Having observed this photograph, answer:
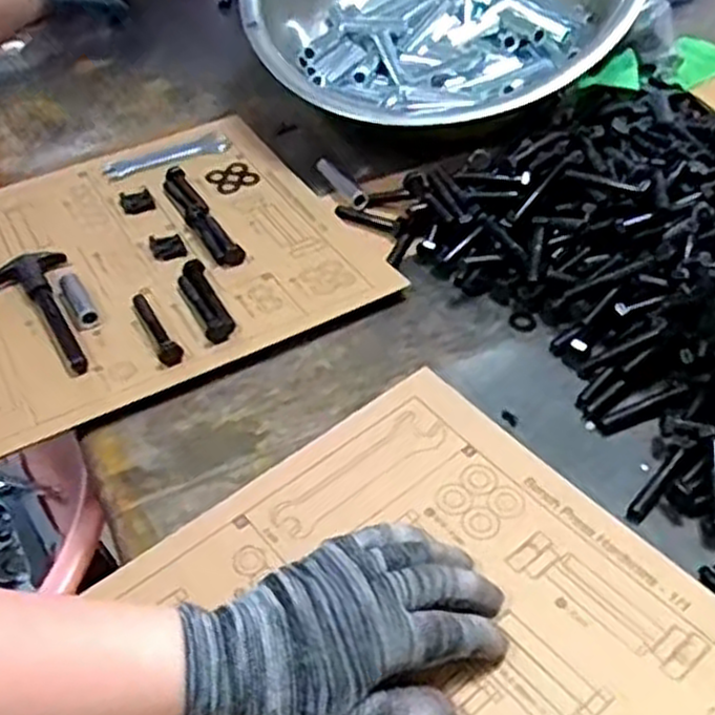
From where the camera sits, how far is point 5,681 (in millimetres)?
319

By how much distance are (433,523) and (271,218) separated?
322mm

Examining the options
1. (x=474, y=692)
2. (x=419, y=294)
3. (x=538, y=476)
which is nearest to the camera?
(x=474, y=692)

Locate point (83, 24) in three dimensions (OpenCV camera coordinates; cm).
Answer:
(-33.5, -40.7, 99.6)

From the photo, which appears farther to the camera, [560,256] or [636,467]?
[560,256]

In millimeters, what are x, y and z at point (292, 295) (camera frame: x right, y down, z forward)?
(-48, -46, 607)

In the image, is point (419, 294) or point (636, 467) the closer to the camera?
point (636, 467)

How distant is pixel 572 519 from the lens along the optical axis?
0.461 meters

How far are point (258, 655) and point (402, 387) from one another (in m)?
0.211

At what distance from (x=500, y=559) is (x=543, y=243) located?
0.851ft

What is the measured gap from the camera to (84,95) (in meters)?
0.851

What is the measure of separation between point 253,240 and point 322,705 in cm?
38.4

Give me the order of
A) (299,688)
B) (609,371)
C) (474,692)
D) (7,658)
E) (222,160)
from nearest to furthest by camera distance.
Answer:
1. (7,658)
2. (299,688)
3. (474,692)
4. (609,371)
5. (222,160)

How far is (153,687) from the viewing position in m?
0.339

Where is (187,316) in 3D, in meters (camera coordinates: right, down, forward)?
(-0.122, -0.029, 0.588)

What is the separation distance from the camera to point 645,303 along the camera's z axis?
56.8 cm

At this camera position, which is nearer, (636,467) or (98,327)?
(636,467)

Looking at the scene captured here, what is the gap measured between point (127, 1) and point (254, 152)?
424 mm

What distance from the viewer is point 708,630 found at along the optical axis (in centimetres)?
41.5

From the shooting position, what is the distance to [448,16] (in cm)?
80.2

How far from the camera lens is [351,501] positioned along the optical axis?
1.538 feet

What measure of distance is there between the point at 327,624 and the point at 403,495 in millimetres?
123

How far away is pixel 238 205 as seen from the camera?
0.693m
